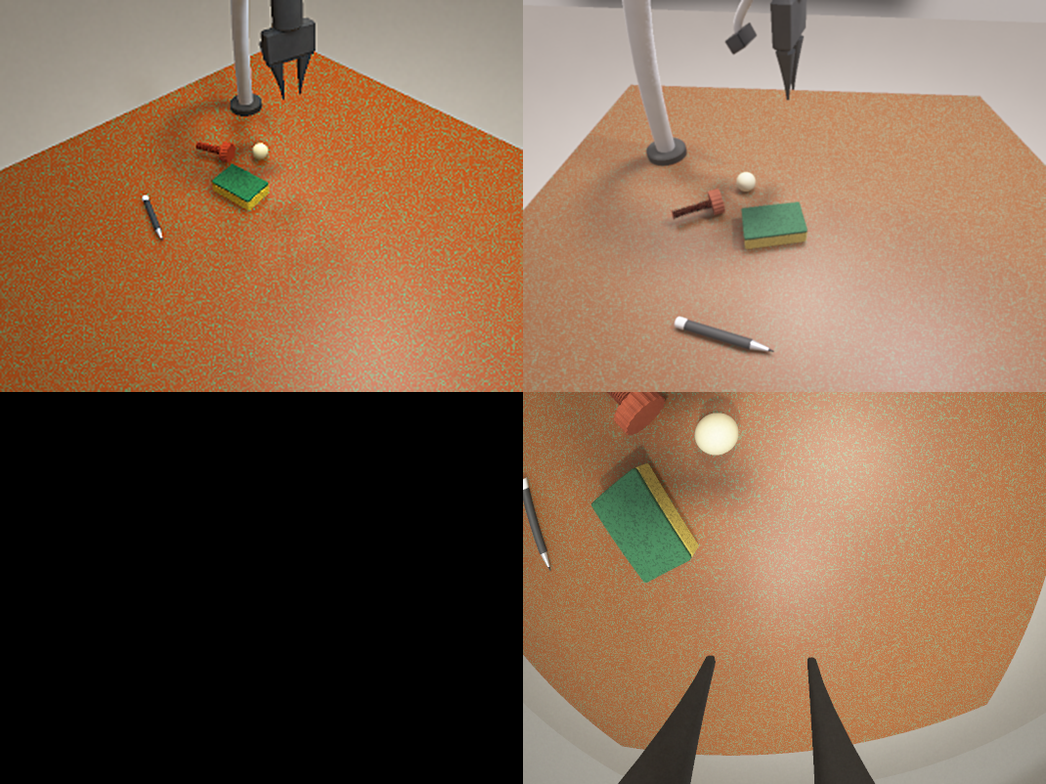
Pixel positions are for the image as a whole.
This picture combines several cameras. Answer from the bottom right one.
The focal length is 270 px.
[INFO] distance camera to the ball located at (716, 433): 18.9 centimetres
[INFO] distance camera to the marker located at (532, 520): 24.8 centimetres
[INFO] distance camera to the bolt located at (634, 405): 16.4 centimetres
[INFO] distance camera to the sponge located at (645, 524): 24.0 centimetres
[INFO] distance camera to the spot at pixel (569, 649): 41.1 centimetres
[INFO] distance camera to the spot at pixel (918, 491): 25.3 centimetres
